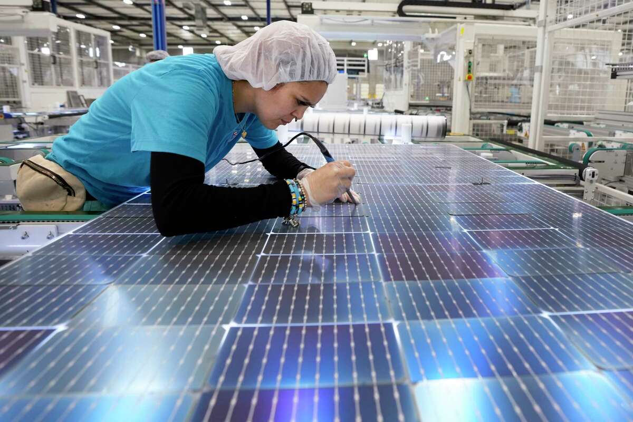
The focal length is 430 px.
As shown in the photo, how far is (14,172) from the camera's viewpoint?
7.85ft

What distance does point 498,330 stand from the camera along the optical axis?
714 mm

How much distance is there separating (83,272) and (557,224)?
1280 mm

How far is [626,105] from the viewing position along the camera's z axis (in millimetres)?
4781

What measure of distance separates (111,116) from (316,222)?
2.50ft

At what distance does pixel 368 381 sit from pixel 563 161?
108 inches

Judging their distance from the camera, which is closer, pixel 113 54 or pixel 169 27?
pixel 169 27

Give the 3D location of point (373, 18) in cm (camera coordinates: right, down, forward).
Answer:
(59, -198, 445)

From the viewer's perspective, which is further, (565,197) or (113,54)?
(113,54)

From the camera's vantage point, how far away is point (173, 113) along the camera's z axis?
112 cm

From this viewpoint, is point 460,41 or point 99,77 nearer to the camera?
point 460,41

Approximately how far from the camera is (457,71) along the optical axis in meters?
4.72

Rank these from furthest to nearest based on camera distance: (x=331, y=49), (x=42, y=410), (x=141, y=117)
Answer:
(x=331, y=49) > (x=141, y=117) > (x=42, y=410)

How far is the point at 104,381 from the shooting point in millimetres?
592

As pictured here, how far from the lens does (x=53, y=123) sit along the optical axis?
21.4 feet

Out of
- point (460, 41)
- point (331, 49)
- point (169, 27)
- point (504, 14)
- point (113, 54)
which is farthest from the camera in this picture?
point (113, 54)

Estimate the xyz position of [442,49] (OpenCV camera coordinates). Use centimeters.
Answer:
(148, -191, 511)

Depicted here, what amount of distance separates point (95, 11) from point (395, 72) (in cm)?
1249

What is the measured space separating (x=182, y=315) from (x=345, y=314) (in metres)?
0.29

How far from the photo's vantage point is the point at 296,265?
0.99 metres

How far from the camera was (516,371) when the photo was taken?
61 cm

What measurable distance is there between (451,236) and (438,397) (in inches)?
27.4

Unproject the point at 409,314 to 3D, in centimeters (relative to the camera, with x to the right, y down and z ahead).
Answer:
(17, 18, 77)
